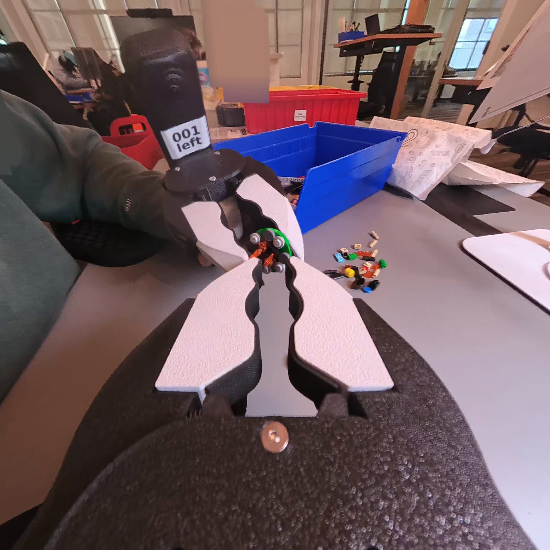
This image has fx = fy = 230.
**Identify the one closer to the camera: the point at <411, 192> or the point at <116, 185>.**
point at <116, 185>

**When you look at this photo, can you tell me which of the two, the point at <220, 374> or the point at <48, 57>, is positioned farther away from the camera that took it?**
point at <48, 57>

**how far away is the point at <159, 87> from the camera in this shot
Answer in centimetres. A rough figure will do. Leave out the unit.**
16

